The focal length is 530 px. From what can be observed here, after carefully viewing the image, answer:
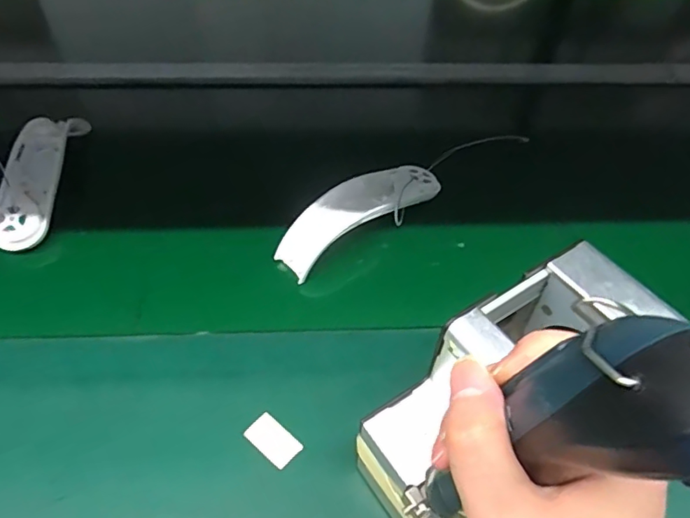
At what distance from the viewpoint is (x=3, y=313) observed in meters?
0.535

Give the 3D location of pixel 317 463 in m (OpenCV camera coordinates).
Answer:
(-0.021, 0.153, 0.398)

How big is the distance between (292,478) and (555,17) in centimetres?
103.0

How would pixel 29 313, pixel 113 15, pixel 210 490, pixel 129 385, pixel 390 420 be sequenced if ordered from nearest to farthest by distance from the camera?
1. pixel 390 420
2. pixel 210 490
3. pixel 129 385
4. pixel 29 313
5. pixel 113 15

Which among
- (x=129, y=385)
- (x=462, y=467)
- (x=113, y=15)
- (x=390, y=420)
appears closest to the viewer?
(x=462, y=467)

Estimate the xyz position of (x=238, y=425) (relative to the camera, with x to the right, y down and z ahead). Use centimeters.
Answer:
(-8.1, 12.8, 40.8)

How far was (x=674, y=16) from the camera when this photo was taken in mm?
1044

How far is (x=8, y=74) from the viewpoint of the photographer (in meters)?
0.716

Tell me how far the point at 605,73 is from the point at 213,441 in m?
0.742

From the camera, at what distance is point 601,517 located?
0.173m

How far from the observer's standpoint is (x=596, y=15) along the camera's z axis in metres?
1.056

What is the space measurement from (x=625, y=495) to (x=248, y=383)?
30.5cm

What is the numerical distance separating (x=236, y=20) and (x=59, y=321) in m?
0.743

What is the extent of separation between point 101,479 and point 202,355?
11.4 centimetres

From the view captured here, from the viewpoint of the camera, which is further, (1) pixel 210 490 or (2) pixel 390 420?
(1) pixel 210 490

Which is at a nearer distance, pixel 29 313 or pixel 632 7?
pixel 29 313

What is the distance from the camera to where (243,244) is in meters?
0.548

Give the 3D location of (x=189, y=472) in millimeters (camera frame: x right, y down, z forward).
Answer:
(-114, 157, 391)

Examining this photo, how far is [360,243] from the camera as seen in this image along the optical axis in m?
0.541

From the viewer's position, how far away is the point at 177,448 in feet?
1.313

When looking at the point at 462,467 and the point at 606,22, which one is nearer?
the point at 462,467

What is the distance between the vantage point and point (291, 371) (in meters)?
0.441

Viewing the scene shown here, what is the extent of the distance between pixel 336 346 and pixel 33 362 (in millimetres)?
249
